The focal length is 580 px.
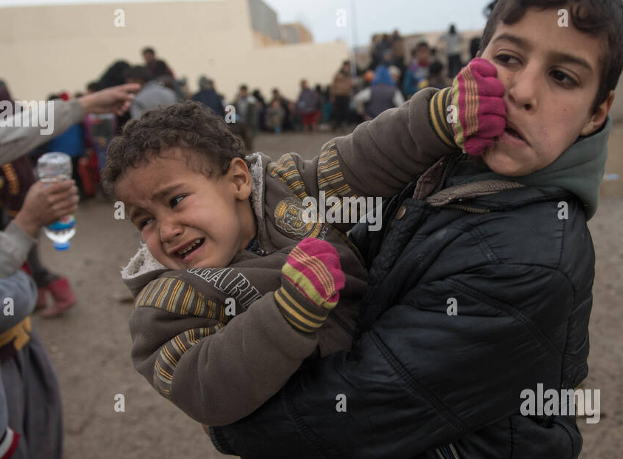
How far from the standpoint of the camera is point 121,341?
564 cm

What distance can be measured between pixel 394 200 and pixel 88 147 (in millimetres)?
10621

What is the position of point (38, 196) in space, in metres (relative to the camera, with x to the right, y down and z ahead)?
(-1.14, -0.14, 2.49)

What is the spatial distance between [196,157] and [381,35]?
19653mm

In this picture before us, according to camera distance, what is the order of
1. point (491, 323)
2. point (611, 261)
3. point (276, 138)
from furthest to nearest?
point (276, 138), point (611, 261), point (491, 323)

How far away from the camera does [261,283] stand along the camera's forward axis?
1.36 metres

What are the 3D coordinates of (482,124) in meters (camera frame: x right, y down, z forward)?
(0.36, -0.22, 1.20)

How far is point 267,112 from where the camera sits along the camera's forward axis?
19093 mm

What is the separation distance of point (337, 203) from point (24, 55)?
28.3m

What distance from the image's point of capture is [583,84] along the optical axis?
126 centimetres

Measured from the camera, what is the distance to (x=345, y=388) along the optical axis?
120cm

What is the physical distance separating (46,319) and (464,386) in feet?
19.9

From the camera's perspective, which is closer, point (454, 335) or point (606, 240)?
point (454, 335)

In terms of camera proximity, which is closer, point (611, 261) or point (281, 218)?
point (281, 218)

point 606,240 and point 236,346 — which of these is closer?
point 236,346

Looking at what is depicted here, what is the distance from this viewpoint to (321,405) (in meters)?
1.22

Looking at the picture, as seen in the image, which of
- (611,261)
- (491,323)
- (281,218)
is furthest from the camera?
(611,261)

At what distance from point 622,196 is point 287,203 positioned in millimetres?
7962

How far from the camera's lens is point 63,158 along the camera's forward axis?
2.68 meters

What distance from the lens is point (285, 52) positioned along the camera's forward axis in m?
26.2

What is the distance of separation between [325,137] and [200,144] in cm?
1527

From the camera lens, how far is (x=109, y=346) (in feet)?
18.3

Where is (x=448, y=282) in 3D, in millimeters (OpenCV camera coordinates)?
(290, 111, 1208)
